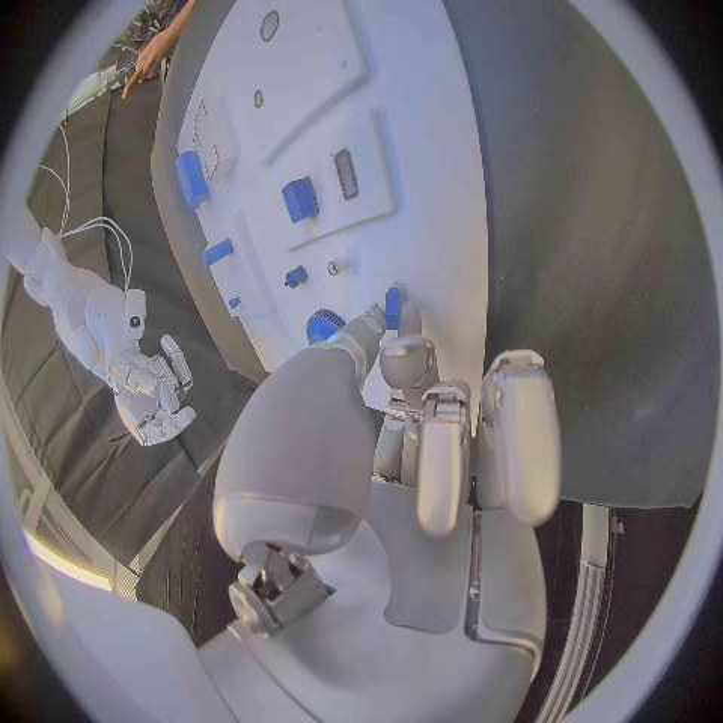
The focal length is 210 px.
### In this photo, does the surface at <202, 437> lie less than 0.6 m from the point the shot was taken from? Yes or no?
No.

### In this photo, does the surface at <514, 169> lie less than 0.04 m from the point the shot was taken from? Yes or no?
No.

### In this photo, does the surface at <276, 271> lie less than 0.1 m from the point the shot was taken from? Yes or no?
No.

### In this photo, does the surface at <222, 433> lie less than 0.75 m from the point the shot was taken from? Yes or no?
No.

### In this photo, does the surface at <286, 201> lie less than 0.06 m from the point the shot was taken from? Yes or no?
No.

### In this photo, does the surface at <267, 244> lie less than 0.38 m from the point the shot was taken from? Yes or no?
Yes.

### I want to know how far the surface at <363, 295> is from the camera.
0.161 m.

